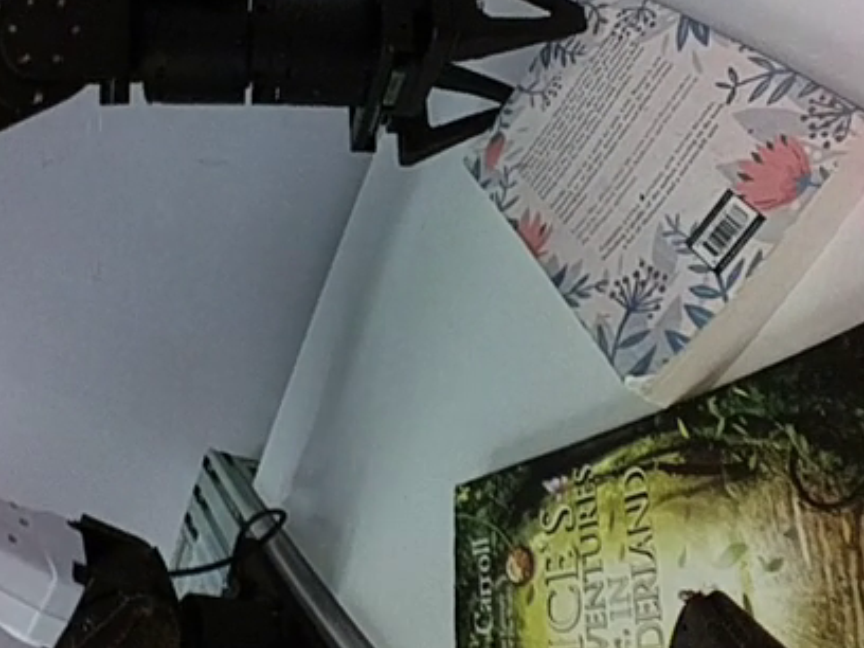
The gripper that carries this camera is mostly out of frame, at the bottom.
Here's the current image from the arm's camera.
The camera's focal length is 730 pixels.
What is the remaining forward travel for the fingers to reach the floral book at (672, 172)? 8.1 in
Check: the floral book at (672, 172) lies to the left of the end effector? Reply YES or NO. NO
